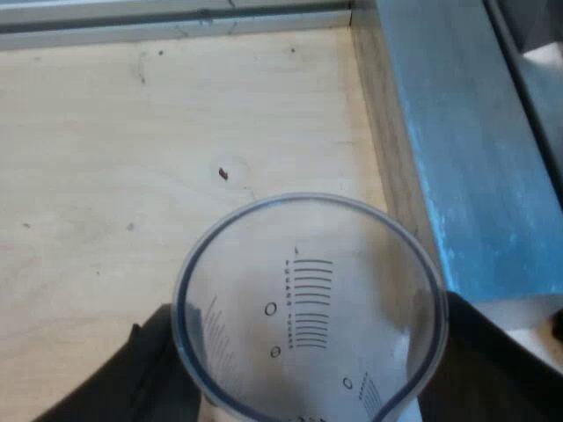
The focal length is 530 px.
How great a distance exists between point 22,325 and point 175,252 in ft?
0.228

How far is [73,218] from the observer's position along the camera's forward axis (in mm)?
250

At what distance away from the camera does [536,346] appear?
22.6 centimetres

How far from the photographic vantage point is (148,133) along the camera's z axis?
10.78 inches

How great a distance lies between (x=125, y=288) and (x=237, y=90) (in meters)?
0.122

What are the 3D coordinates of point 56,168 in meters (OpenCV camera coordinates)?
(-0.113, -0.027, 0.263)

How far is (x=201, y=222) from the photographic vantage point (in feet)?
0.822

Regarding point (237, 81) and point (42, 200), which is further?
point (237, 81)

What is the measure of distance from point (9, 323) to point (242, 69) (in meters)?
0.171

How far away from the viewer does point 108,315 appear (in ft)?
0.752

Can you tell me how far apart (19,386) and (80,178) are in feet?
0.323

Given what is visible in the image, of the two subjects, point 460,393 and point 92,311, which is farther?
point 92,311

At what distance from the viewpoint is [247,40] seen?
0.304 m

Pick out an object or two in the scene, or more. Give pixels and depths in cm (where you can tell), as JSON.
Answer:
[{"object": "clear measuring glass", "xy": [308, 299]}, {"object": "blue-grey metal rail", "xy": [457, 149], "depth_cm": 21.1}, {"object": "pale wooden table", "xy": [106, 132], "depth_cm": 27.3}]

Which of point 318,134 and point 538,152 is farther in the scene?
point 318,134

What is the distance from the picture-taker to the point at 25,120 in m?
0.276

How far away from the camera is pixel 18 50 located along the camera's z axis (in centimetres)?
29.8

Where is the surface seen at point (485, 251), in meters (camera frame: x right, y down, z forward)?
(0.070, 0.009, 0.191)
